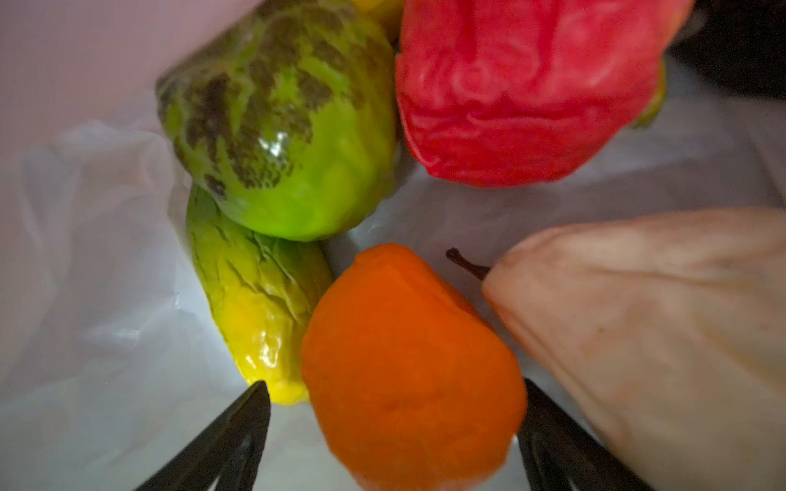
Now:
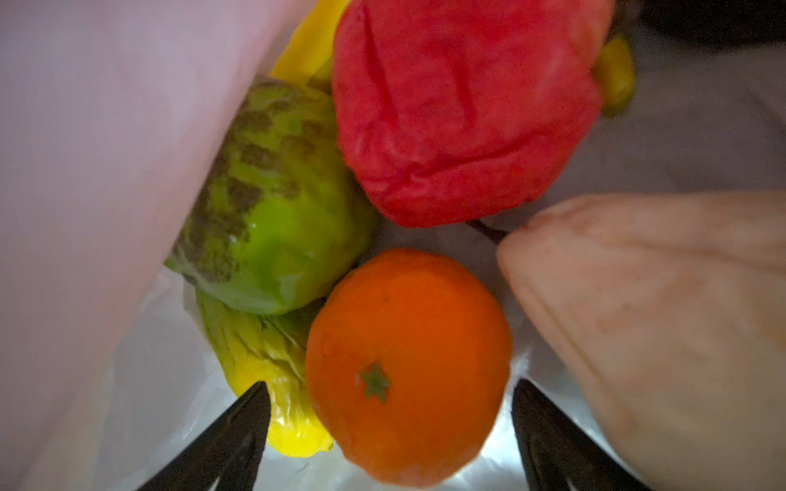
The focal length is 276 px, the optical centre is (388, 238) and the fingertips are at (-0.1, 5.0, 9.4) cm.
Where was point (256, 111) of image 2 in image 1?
[327, 10]
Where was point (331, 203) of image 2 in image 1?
[386, 125]
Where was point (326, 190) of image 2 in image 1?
[384, 111]
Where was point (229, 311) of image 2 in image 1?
[225, 240]
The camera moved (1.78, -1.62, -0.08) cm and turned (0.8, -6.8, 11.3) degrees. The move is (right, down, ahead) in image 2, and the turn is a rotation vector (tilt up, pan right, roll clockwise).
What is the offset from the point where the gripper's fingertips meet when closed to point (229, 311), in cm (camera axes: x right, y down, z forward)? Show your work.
Same point in image 1: (225, 240)
Lens distortion: small, but non-square pixels can throw off triangulation
Depth ≈ 11.7 cm
Right of the camera ≈ -6.8 cm
Down from the camera ≈ 2.9 cm
Offset = (right, down, depth) − fingertips = (-6.8, 2.9, 11.7) − (-0.1, 5.0, 9.4) = (-6.7, -2.1, 2.3) cm
Between the fingers? no
